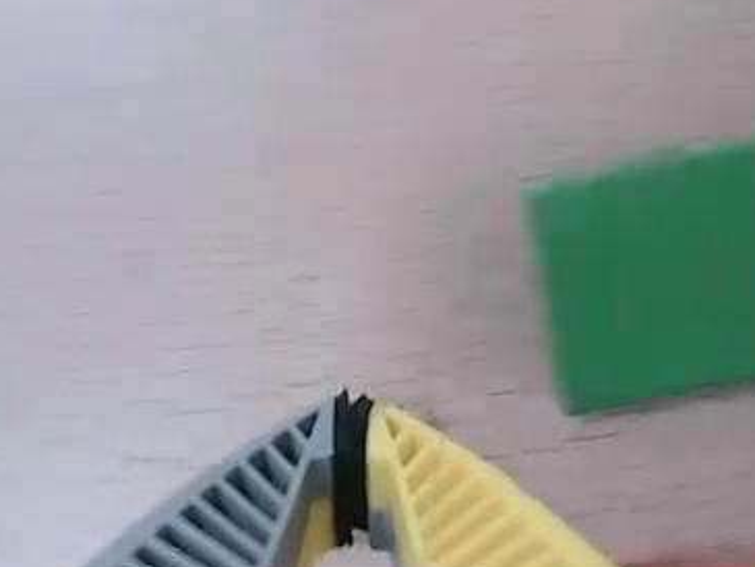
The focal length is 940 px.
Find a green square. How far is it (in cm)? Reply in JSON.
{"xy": [656, 247], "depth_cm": 12.9}
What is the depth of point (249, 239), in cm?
13.6
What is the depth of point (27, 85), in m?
0.13
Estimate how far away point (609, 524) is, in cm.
13.9
